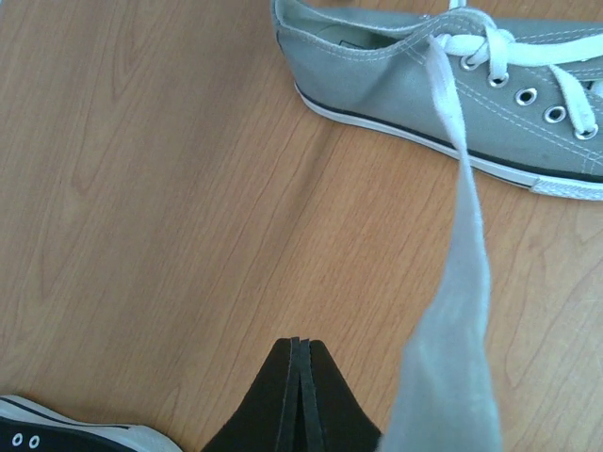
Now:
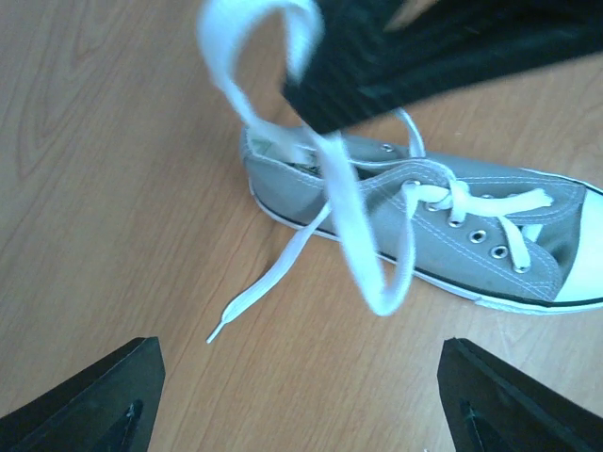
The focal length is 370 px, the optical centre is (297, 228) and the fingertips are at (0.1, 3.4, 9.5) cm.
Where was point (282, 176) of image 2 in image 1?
[313, 51]
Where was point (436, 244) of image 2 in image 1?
[478, 112]
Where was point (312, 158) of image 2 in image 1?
[343, 29]
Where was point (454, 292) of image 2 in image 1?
[506, 176]
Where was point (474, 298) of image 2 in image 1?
[530, 181]
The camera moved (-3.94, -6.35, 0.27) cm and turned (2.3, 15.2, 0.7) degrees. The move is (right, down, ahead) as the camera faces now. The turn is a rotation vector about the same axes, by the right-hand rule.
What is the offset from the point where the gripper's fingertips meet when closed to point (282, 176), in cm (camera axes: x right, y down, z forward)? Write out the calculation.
Match in image 1: (313, 51)
Lens distortion: small
Without the rotation = (313, 51) rotated by (-2.3, -15.2, -0.7) degrees = (212, 65)
Disparity in y = 65 - 176 = -111 px
Pixels from centre = 65 - 228 = -163 px
Depth = (focal length × move down - pixels from centre × move ahead) / disparity = (370 × (-6.35) - (-163) × 0.27) / (-111) = (-2349.5 - (-44.01)) / (-111) = -2305.49 / (-111) = 20.8 cm
Right of the camera = (x - centre x) × depth / focal length = (282 - 297) × 20.8 / 370 = -0.8 cm
Down from the camera = (y - centre y) × depth / focal length = (176 - 228) × 20.8 / 370 = -2.9 cm
From the fingertips = (right, down, depth) - fingertips = (-0.8, -2.9, 20.8) - (0.1, 3.4, 9.5) = (-0.9, -6.3, 11.3) cm
Between the fingers? no
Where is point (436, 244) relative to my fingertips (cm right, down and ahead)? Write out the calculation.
Match in image 1: (478, 112)
Lens distortion: small
Without the rotation = (478, 112) rotated by (-2.3, -15.2, -0.7) degrees = (366, 136)
Disparity in y = 136 - 244 = -108 px
Pixels from centre = 136 - 228 = -92 px
Depth = (focal length × move down - pixels from centre × move ahead) / disparity = (370 × (-6.35) - (-92) × 0.27) / (-108) = (-2349.5 - (-24.84)) / (-108) = -2324.66 / (-108) = 21.5 cm
Right of the camera = (x - centre x) × depth / focal length = (436 - 297) × 21.5 / 370 = 8.1 cm
Down from the camera = (y - centre y) × depth / focal length = (244 - 228) × 21.5 / 370 = 0.9 cm
From the fingertips = (right, down, depth) - fingertips = (8.1, 0.9, 21.5) - (0.1, 3.4, 9.5) = (8.0, -2.5, 12.0) cm
Between the fingers? no
